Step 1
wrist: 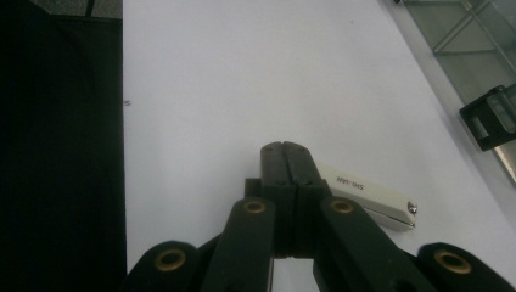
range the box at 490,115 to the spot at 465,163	3 cm
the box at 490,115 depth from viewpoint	14 cm
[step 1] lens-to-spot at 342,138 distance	14 cm
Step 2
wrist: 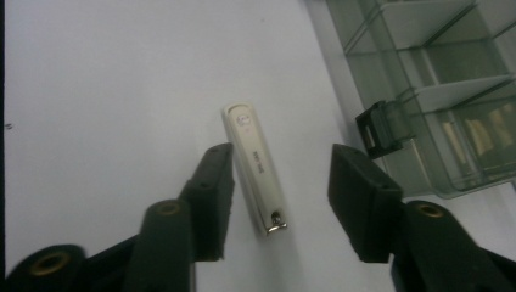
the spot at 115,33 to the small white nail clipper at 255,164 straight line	11 cm
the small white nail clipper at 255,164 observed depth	14 cm
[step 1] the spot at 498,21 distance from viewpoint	13 cm
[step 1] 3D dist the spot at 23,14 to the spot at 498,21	24 cm
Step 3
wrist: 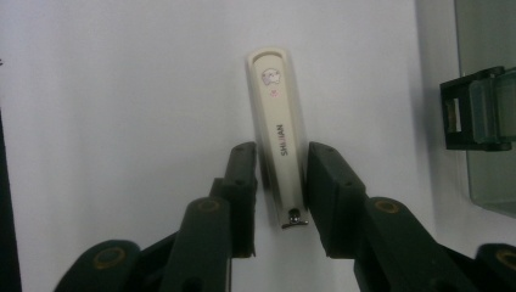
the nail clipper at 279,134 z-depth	10 cm
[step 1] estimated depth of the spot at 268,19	17 cm
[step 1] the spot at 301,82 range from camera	15 cm
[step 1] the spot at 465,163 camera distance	14 cm
